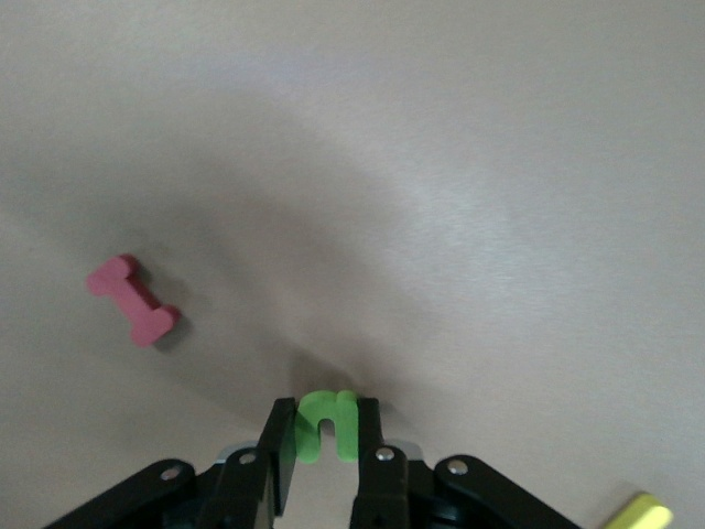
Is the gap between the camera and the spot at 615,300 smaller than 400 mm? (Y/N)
Y
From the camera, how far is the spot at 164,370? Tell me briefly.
The spot at 164,370 sits about 158 mm away.
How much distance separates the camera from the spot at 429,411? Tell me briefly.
Around 163 mm.
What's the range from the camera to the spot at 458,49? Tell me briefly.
147 mm or so.
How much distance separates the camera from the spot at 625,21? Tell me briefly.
Roughly 147 mm.
